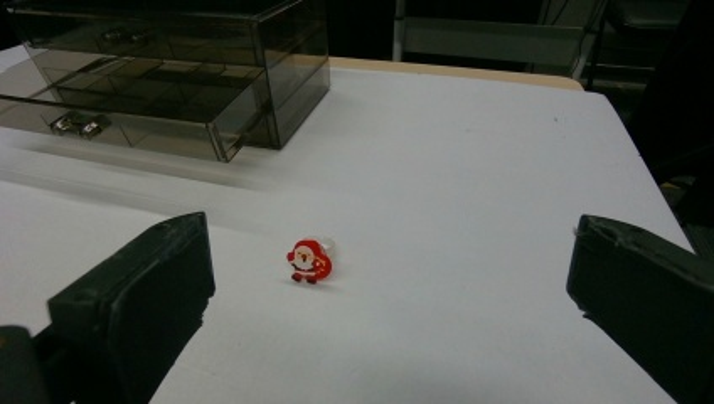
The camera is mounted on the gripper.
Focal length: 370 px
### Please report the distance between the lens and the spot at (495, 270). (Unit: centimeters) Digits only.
20.9

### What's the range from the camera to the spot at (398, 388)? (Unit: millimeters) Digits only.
161

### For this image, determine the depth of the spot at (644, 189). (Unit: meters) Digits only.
0.260

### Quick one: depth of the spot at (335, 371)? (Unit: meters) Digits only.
0.167

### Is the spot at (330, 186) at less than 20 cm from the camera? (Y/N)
N

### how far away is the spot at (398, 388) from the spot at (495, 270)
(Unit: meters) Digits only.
0.089

